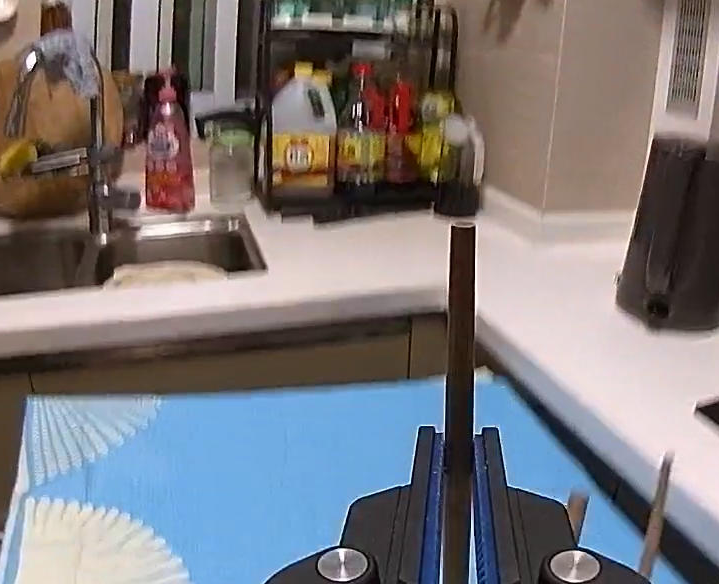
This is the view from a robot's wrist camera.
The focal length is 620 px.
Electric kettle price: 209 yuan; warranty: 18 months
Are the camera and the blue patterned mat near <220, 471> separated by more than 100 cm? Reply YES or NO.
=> NO
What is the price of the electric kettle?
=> 209 yuan
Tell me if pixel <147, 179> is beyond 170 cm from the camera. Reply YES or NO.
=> NO
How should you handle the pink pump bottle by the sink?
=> Grip it around its body and keep it upright, without pressing down on the pump.
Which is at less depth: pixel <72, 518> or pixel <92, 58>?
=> Between pixel <92, 58> and pixel <72, 518>, the nearer to the camera turns out to be pixel <72, 518>.
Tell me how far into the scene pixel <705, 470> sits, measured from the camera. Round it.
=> Pixel <705, 470> sits 45 cm from the camera.
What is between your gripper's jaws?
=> A thin dark brown stick
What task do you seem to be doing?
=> You seem to be picking up or moving sticks, possibly chopsticks, in a kitchen.
